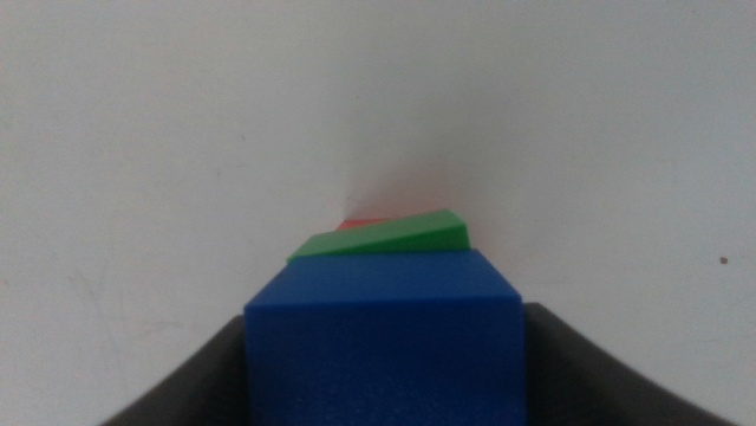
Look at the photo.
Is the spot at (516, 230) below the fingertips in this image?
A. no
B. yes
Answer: A. no
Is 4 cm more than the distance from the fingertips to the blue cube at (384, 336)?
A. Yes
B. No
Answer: A. Yes
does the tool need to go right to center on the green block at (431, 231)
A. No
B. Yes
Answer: B. Yes
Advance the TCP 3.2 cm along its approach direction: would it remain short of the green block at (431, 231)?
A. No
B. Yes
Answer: B. Yes
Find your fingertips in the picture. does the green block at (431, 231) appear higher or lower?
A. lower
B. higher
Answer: B. higher
